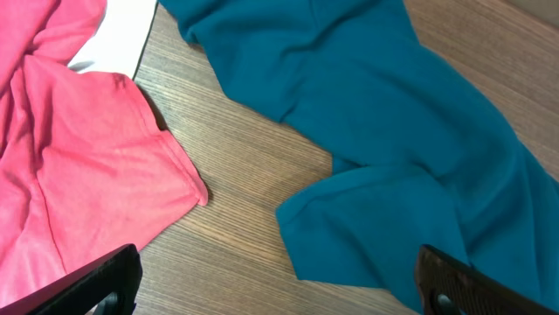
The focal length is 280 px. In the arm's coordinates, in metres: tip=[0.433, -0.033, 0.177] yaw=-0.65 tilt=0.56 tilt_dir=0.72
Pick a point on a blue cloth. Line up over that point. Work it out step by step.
Blue cloth: at (439, 183)
Where the gripper would land: (254, 210)
Offset right in the picture ≈ 0.185 m
Offset up in the picture ≈ 0.028 m
Picture right, in the arm's axes = (cos(yaw), sin(yaw)) = (cos(-0.65), sin(-0.65)) = (0.796, -0.605)
Picture up, in the arm's axes = (-sin(yaw), cos(yaw)) = (0.605, 0.796)
Move = offset right · picture right + offset up · picture up = 0.185 · (0.796, -0.605) + 0.028 · (0.605, 0.796) = (0.164, -0.090) m
Target = tip + move = (0.433, -0.033) + (0.164, -0.090) = (0.597, -0.123) m
Length of the move = √(0.164² + (-0.090)²) = 0.187 m
Lined up already (within 0.02 m)? 0.187 ≥ 0.02, so no
